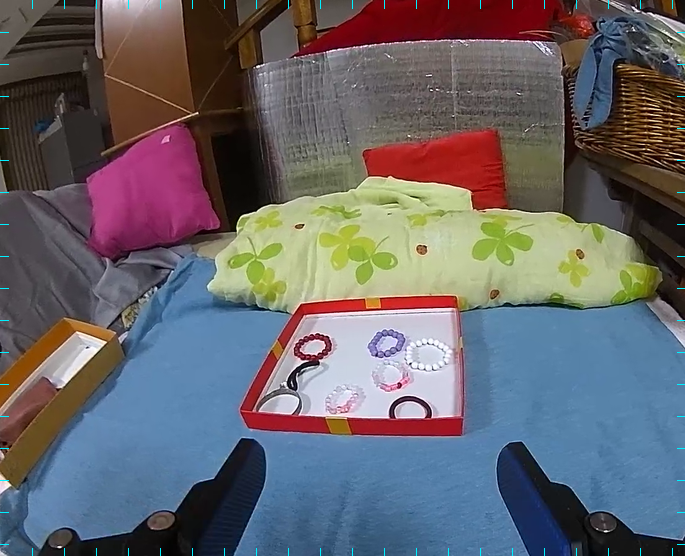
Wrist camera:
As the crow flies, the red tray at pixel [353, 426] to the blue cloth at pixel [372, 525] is 12.0cm.
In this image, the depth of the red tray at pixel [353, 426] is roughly 39.5cm.
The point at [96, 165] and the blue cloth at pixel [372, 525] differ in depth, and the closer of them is the blue cloth at pixel [372, 525].
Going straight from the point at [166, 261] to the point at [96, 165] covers 381.6cm.
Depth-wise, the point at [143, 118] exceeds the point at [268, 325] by 38.7cm.
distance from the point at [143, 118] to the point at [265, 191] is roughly 51.9cm
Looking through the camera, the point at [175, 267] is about 87.2cm away.
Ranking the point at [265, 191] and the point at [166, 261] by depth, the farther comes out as the point at [265, 191].
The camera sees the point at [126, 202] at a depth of 91.8cm.
